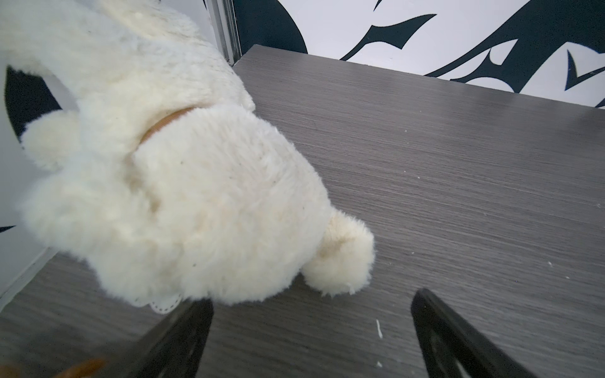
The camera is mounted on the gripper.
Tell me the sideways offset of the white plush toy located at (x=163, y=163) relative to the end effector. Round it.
Looks like 6 centimetres left.

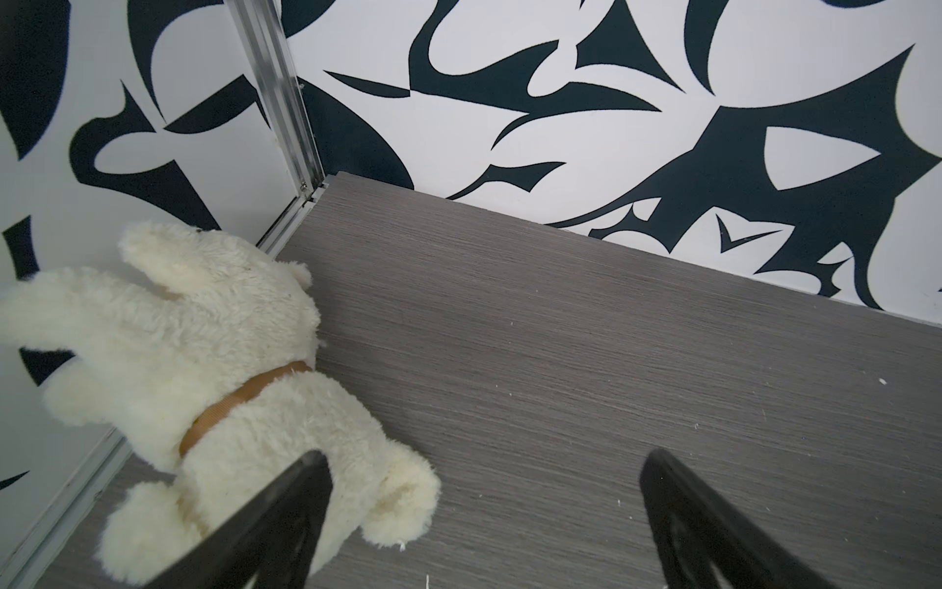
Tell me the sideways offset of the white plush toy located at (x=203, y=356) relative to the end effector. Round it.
Looks like 17 centimetres left.

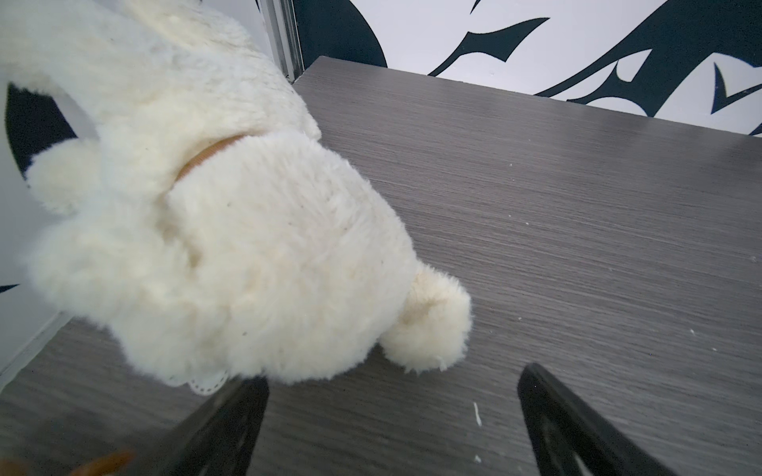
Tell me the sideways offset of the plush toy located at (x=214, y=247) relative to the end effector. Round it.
Looks like 5 centimetres left.

